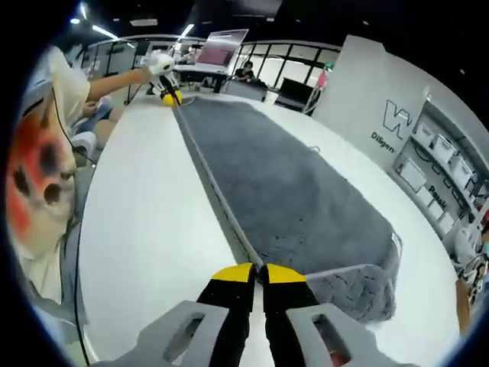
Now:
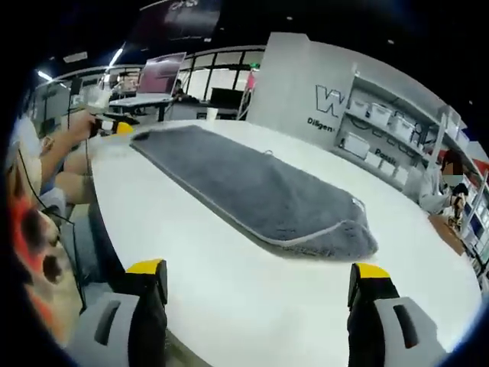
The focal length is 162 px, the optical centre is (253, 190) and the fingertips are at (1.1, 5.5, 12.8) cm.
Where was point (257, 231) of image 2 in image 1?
[245, 235]
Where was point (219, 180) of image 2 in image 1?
[236, 162]
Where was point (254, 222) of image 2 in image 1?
[246, 222]
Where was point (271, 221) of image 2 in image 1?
[269, 229]
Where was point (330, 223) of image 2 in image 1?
[349, 260]
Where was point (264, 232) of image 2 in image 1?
[251, 238]
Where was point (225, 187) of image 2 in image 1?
[237, 172]
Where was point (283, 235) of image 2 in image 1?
[274, 253]
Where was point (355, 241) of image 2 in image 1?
[370, 300]
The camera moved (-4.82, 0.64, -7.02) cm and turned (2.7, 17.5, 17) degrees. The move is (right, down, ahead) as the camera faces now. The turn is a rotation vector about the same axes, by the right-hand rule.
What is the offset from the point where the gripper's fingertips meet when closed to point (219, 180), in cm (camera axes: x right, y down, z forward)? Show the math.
In image 1: (236, 162)
Lens distortion: small
Without the rotation = (236, 162) rotated by (-2.7, -17.5, -17) degrees = (176, 182)
Shift in x = 176 − 219 = -43 px
Pixels from centre = 176 − 253 = -77 px
Depth = (focal length × move right − pixels from centre × move ahead) / shift = (162 × (-4.82) − (-77) × (-7.02)) / (-43) = (-780.84 − 540.54) / (-43) = -1321.38 / (-43) = 30.7 cm
Right of the camera ≈ -6.5 cm
Down from the camera ≈ -2.1 cm
From the fingertips = (right, down, depth) − fingertips = (-6.5, -2.1, 30.7) − (1.1, 5.5, 12.8) = (-7.6, -7.6, 17.9) cm
Between the fingers? no
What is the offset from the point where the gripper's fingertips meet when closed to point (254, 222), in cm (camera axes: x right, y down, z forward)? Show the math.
In image 1: (246, 222)
Lens distortion: small
Without the rotation = (246, 222) rotated by (-2.7, -17.5, -17) degrees = (206, 240)
Shift in x = 206 − 254 = -48 px
Pixels from centre = 206 − 253 = -47 px
Depth = (focal length × move right − pixels from centre × move ahead) / shift = (162 × (-4.82) − (-47) × (-7.02)) / (-48) = (-780.84 − 329.94) / (-48) = -1110.78 / (-48) = 23.1 cm
Right of the camera = (x − centre x) × depth / focal length = (254 − 253) × 23.1 / 162 = 0.1 cm
Down from the camera = (y − centre y) × depth / focal length = (222 − 190) × 23.1 / 162 = 4.6 cm
From the fingertips = (right, down, depth) − fingertips = (0.1, 4.6, 23.1) − (1.1, 5.5, 12.8) = (-1.0, -0.9, 10.3) cm
Between the fingers? no
